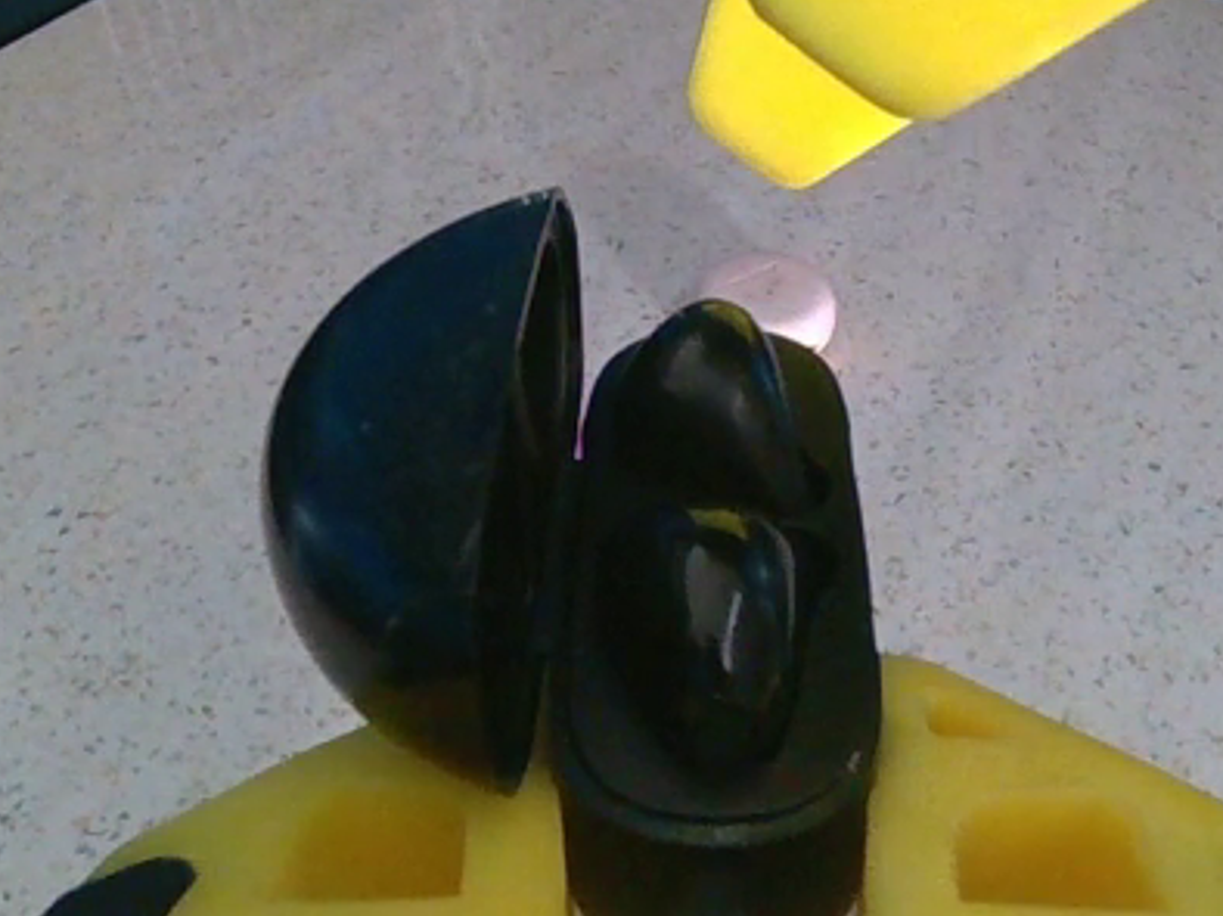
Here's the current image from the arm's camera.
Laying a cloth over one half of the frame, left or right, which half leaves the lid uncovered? right
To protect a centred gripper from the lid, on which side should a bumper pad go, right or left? left
